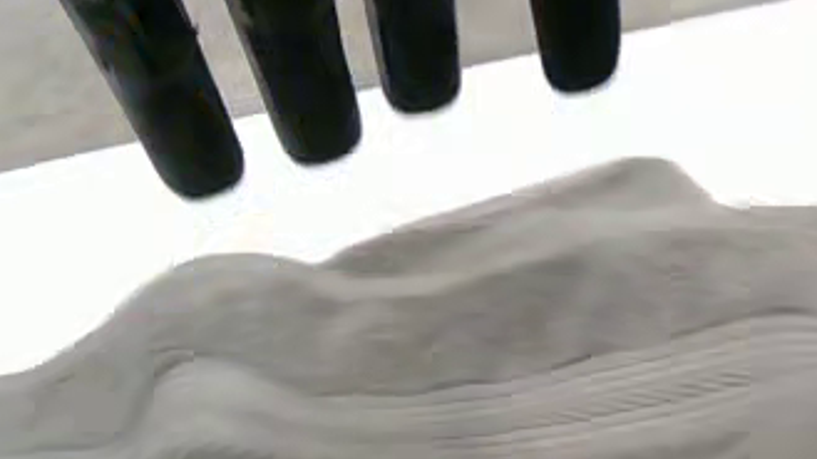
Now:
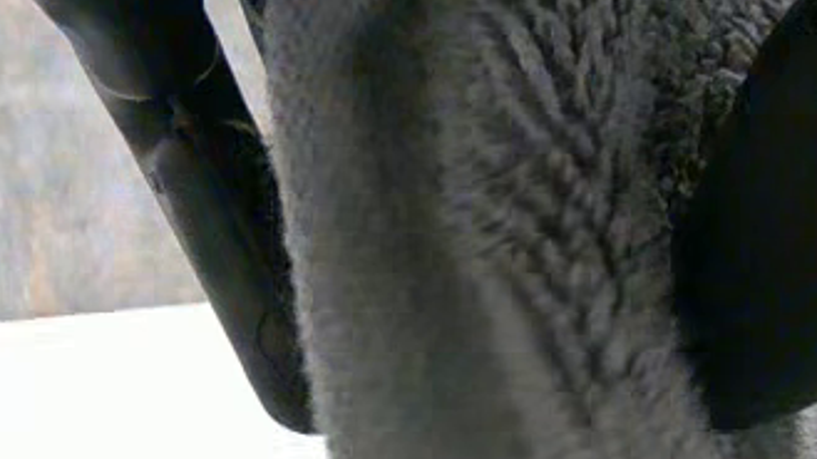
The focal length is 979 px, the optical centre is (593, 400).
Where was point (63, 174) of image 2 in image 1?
out of view
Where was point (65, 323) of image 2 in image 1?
out of view
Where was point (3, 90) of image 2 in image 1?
out of view
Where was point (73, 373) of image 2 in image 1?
out of view
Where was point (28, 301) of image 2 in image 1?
out of view
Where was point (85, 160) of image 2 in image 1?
out of view
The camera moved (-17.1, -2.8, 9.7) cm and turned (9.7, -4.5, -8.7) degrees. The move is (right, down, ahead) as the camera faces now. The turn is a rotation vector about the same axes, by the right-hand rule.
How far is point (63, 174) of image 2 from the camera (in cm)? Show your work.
Same point in image 1: out of view, so can't triangulate
Estimated depth ≈ 57.2 cm
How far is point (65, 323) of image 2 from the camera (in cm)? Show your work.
Same point in image 1: out of view, so can't triangulate
Estimated depth ≈ 58.6 cm
